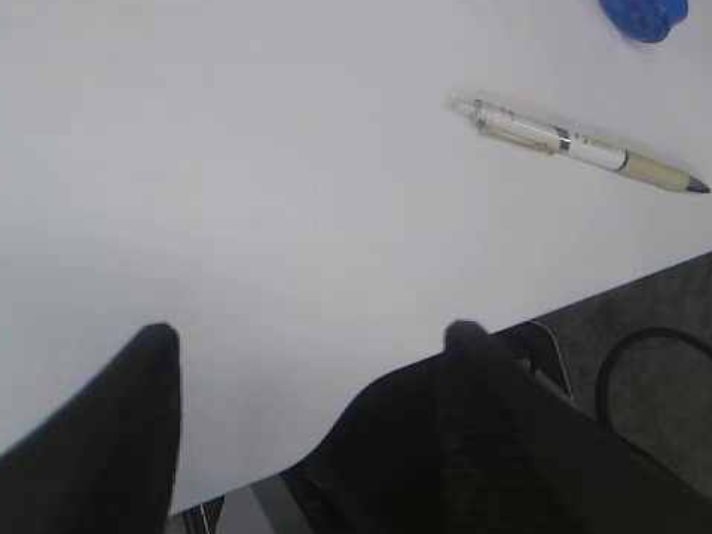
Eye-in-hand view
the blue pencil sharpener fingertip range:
12.8 inches
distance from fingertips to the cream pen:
11.6 inches
